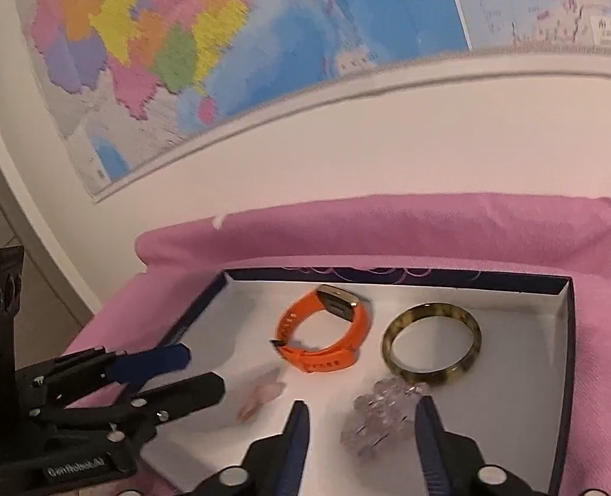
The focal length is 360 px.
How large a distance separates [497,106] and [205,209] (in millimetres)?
388

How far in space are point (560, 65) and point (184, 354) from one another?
31.8 cm

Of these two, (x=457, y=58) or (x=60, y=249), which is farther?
(x=60, y=249)

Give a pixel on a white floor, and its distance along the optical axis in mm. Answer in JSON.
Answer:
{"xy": [533, 414], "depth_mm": 135}

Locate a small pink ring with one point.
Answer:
(260, 397)

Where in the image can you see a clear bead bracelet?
(385, 414)

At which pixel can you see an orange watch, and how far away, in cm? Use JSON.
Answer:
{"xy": [324, 330], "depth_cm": 25.3}

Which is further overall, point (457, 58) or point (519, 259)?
point (519, 259)

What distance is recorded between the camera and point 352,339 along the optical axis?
216 mm

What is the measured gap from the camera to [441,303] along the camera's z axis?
214 mm

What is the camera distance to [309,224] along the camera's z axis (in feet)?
1.175

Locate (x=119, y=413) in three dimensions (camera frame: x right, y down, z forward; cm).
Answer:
(-8.7, 6.8, 13.2)

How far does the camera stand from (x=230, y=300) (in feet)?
1.094

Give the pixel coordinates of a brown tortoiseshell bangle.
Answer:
(432, 348)

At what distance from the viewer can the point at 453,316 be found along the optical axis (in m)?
0.210

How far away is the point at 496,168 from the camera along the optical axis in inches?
9.46

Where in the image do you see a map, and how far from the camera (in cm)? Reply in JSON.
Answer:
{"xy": [242, 25], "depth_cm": 28.4}

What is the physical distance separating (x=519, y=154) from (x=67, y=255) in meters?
1.514

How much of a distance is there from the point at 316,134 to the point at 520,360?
252mm

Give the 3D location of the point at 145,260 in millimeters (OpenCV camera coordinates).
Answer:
(-293, 10, 611)

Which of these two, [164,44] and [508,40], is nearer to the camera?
[508,40]

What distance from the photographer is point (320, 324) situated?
0.852ft

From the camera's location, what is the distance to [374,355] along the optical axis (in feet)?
0.699
